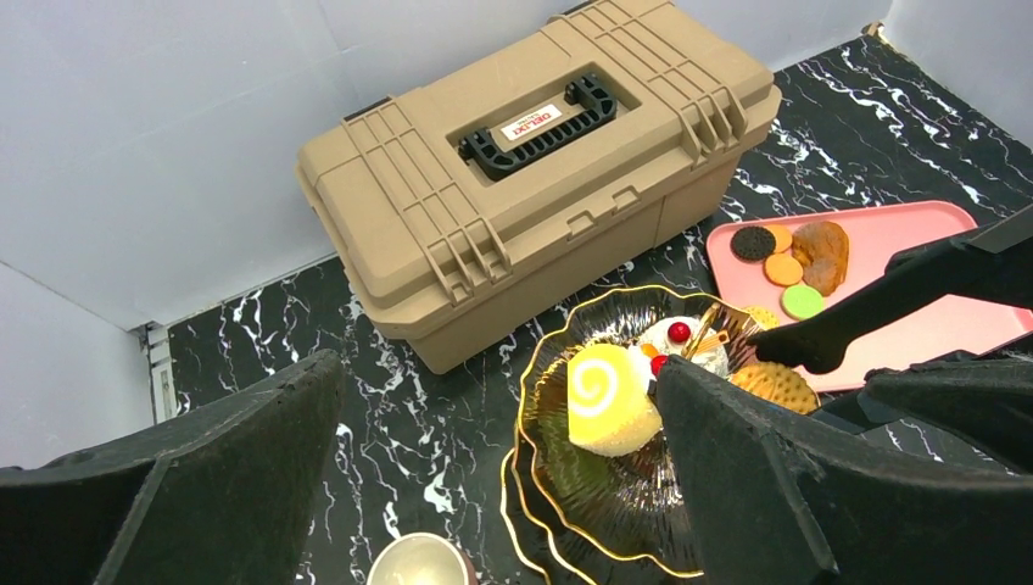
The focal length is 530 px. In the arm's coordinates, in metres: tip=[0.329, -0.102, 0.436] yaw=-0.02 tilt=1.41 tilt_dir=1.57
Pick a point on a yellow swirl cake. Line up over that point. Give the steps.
Yellow swirl cake: pixel (606, 396)
Where the gripper would land: (530, 480)
Offset right in the picture ≈ 0.043 m
Offset up in the picture ≈ 0.038 m
Picture right, in the arm's axes = (cos(yaw), sin(yaw)) = (cos(-0.02), sin(-0.02)) = (1.000, -0.020)
Picture up, in the arm's axes = (-sin(yaw), cos(yaw)) = (0.020, 1.000)
Move = offset right × picture right + offset up × picture up = 0.043 × (1.000, -0.020) + 0.038 × (0.020, 1.000) = (0.044, 0.037) m
Target = tip + move = (0.329, -0.102) + (0.044, 0.037) = (0.373, -0.065) m
Distance to move = √(0.044² + 0.037²) = 0.057 m
Lined up already (within 0.02 m)? 0.057 ≥ 0.02, so no
